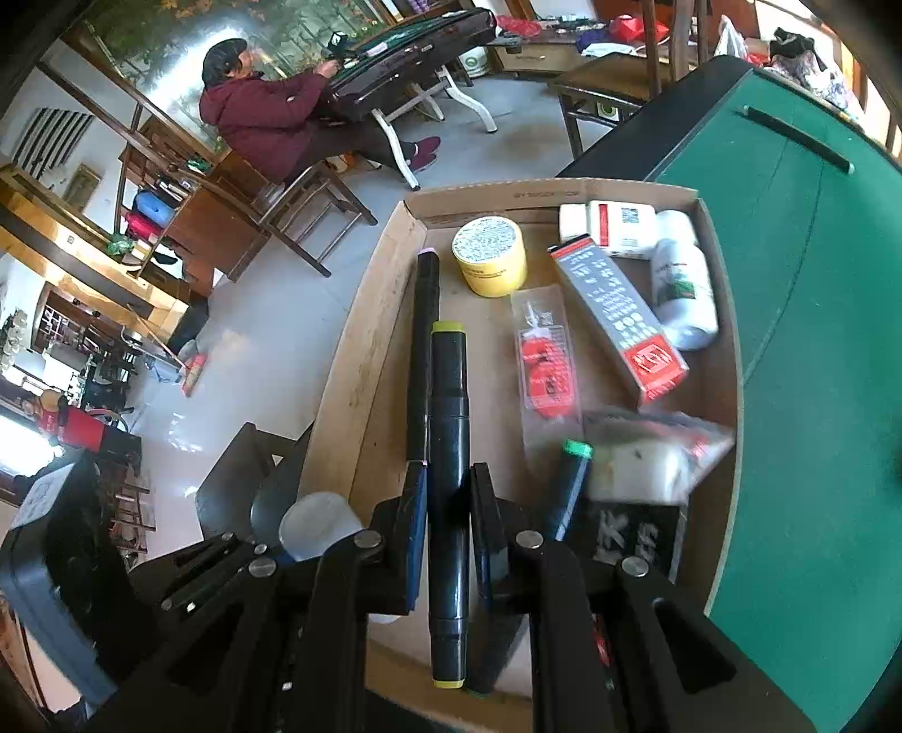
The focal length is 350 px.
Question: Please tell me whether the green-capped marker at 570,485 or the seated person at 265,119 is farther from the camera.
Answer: the seated person

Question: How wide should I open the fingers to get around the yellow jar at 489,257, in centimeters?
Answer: 4 centimeters

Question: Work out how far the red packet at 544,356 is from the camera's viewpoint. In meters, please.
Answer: 0.17 meters

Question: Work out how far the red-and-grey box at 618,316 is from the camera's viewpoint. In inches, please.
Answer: 6 inches

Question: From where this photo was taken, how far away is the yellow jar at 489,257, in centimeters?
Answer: 18 centimeters

